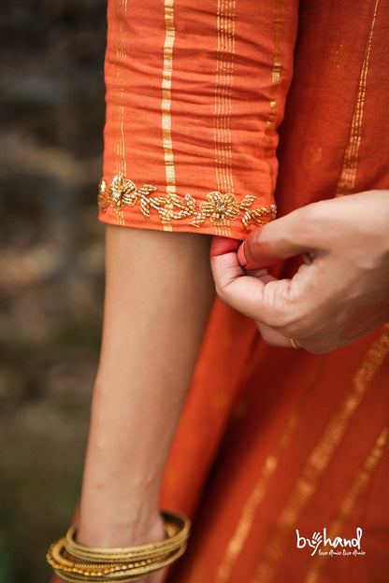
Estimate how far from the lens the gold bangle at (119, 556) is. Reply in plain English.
The distance from the camera to the gold bangle at (119, 556) comes out to 348 mm.
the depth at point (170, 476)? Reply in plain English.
Measured from the camera, point (170, 476) is 428 mm away.
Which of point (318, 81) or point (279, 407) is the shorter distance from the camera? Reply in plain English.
Checking point (318, 81) against point (279, 407), the one with less depth is point (318, 81).
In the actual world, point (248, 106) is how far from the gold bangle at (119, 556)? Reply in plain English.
In the real scene, point (248, 106) and the gold bangle at (119, 556) are separated by 229 mm, point to point.
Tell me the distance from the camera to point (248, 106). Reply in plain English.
From the lens, point (248, 106) is about 302 mm away.
